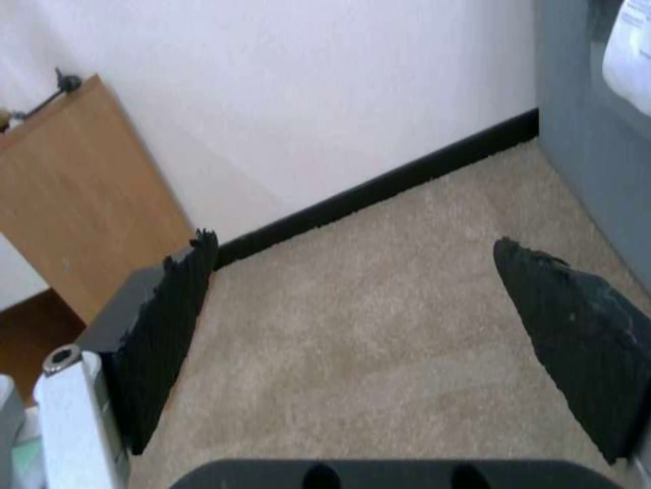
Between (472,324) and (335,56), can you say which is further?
(335,56)

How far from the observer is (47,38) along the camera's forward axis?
0.64 m

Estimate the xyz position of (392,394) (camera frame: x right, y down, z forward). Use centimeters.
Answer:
(9.8, 16.6, 49.8)

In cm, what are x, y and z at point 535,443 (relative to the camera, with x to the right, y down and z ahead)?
(24.5, 17.4, 38.8)

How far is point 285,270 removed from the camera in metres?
0.80

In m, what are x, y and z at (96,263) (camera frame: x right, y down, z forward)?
(-0.417, 0.023, 0.596)

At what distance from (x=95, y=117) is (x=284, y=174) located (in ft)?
1.28

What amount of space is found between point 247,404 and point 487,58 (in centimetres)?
67.2

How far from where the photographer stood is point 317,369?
22.88 inches

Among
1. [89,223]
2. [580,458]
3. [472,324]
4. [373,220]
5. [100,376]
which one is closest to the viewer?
[100,376]

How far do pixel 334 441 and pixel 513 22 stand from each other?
639 millimetres

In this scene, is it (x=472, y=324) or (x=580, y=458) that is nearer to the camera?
(x=580, y=458)

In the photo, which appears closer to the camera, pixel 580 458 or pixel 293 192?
pixel 580 458

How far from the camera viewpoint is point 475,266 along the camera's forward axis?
1.898ft

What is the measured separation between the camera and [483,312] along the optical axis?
0.52 meters

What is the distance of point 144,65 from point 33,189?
0.878ft

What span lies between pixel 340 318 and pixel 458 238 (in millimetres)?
253

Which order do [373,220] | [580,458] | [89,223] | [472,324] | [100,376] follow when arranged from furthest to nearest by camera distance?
1. [373,220]
2. [89,223]
3. [472,324]
4. [580,458]
5. [100,376]

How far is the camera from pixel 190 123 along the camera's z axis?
2.375 feet

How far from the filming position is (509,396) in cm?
43.0

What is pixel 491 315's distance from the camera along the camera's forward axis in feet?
1.67

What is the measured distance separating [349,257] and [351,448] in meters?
0.33

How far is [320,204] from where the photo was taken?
818 millimetres
